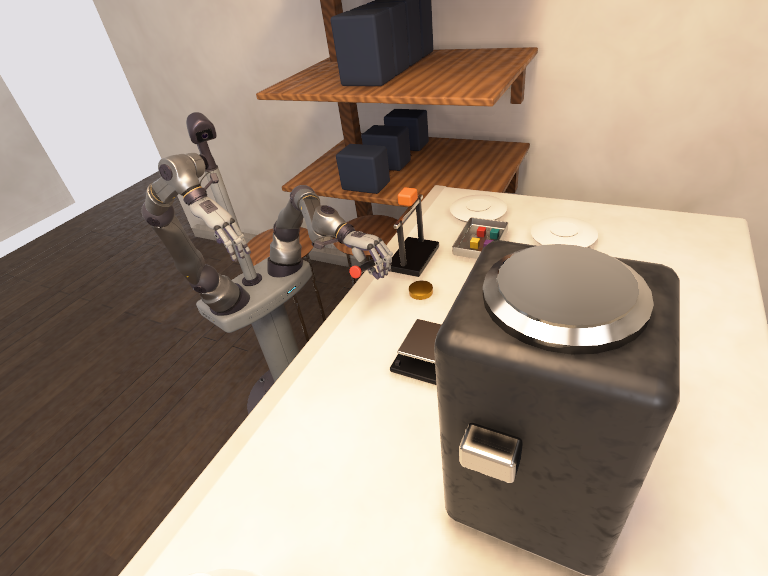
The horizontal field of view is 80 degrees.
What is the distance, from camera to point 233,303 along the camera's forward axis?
1.859 meters

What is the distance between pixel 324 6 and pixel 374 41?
2.092ft

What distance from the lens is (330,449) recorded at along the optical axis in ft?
3.578

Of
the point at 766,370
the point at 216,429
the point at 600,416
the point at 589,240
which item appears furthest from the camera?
the point at 216,429

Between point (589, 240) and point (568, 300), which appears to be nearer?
point (568, 300)

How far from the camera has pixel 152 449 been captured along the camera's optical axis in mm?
2376

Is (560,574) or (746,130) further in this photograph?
(746,130)

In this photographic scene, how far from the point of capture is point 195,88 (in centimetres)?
316.2

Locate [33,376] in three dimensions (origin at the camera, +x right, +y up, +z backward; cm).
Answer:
(-223.0, -56.3, -291.7)

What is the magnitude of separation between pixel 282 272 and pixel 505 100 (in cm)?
140.4

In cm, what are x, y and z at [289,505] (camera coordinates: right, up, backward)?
(-20.5, -47.2, -99.4)

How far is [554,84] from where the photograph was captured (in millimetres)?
2168

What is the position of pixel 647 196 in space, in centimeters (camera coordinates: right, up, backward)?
(131.4, 45.6, -228.6)

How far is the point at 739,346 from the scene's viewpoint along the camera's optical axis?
1.189 metres

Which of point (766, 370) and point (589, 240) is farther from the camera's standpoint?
point (589, 240)

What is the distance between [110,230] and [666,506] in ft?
15.874

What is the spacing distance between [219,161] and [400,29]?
2.063 m

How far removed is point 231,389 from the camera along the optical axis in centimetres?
263.7

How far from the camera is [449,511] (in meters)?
0.895

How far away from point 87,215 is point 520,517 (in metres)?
5.276

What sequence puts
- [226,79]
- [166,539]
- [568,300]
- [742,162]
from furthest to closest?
[226,79] → [742,162] → [166,539] → [568,300]

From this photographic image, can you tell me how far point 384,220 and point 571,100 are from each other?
112.4cm

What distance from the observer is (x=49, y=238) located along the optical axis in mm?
4426
